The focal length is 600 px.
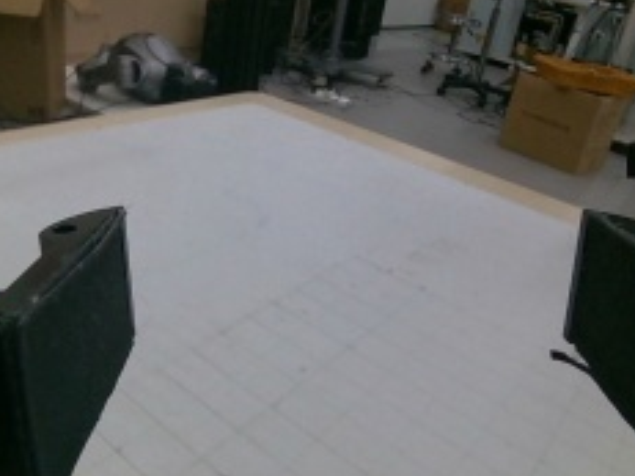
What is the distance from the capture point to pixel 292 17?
11.427 feet

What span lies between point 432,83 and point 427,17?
149.5cm

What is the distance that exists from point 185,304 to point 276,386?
0.231ft

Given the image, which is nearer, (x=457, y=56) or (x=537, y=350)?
(x=537, y=350)

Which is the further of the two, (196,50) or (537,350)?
(196,50)

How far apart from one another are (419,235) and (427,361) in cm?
15.0

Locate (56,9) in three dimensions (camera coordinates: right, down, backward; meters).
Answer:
(-0.937, -0.818, -2.052)

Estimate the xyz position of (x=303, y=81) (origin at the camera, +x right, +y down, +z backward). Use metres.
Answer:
(-0.080, -0.888, -3.340)

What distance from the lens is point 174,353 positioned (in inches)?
10.29

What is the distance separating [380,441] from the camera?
0.778 feet

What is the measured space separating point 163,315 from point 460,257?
0.206 m

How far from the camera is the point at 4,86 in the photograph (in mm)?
2051

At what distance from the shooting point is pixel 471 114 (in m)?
3.357

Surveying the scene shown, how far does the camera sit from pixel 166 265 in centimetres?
32.5

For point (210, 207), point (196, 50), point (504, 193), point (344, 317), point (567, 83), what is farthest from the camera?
point (196, 50)

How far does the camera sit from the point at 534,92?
270.3 centimetres

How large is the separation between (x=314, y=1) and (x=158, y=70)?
5.231 feet

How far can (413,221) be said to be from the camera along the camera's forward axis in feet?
1.453

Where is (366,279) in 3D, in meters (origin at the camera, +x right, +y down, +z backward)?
(0.029, 0.024, -0.353)

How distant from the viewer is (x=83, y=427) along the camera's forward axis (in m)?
0.078

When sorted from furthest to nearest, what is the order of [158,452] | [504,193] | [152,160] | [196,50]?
[196,50] → [504,193] → [152,160] → [158,452]

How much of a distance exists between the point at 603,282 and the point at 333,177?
0.408 m
